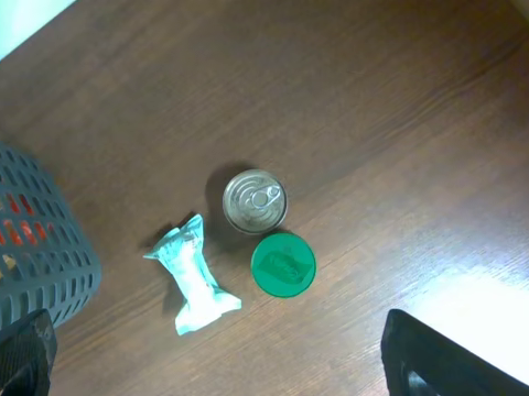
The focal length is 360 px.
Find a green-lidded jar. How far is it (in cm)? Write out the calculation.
Position in the image: (283, 264)
Opposite edges: (256, 245), (310, 285)
Size in the image = √((310 − 256)² + (285 − 245)²) = 67 px
Real size ≈ 6.7 cm
Depth = focal length × real size ÷ size in the image = 360 × 6.7 ÷ 67 = 36.0 cm
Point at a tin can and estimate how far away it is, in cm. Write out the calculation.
Position in the image: (254, 201)
Opposite edges: (223, 202), (287, 202)
Size in the image = 287 − 223 = 64 px
Real size ≈ 7.5 cm
Depth = focal length × real size ÷ size in the image = 360 × 7.5 ÷ 64 = 42.2 cm
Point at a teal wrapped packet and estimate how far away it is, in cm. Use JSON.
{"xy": [193, 275], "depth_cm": 41.6}
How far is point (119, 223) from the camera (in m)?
0.476
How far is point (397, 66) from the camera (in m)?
0.439
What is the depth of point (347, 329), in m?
0.426
